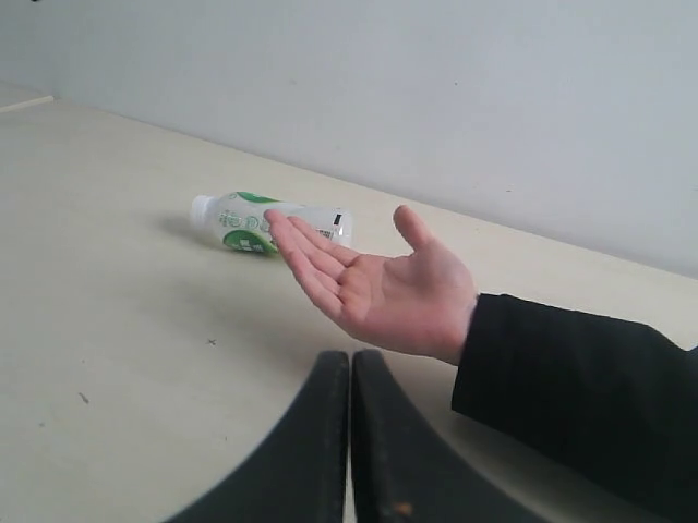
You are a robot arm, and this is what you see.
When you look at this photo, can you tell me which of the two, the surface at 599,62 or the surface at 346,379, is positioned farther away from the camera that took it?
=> The surface at 599,62
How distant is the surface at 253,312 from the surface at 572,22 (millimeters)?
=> 453 mm
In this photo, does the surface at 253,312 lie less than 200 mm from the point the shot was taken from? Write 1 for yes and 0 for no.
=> 0
